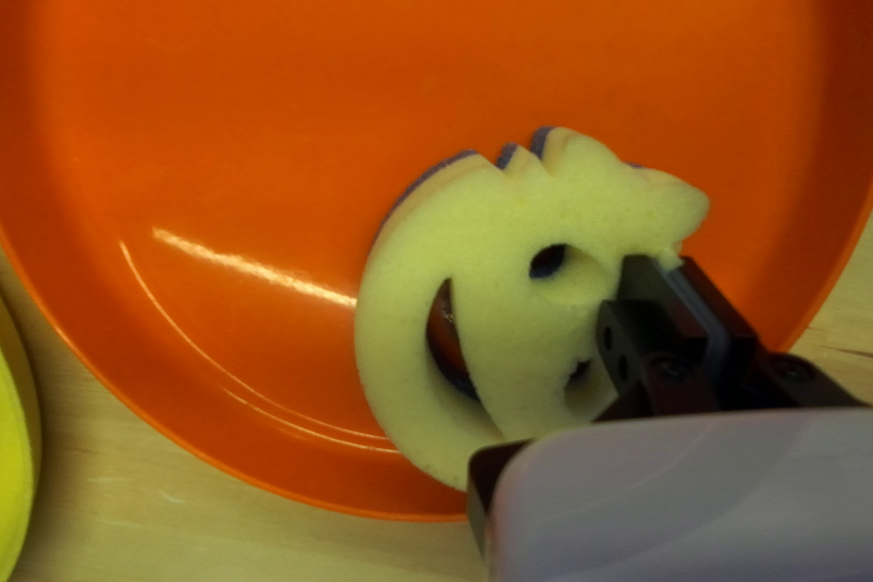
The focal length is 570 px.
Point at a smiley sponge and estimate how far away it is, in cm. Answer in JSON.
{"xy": [522, 216], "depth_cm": 14.7}
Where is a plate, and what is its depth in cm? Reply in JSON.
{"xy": [179, 141], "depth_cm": 17.5}
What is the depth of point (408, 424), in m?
0.17
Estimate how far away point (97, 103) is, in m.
0.17
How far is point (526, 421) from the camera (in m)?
0.17
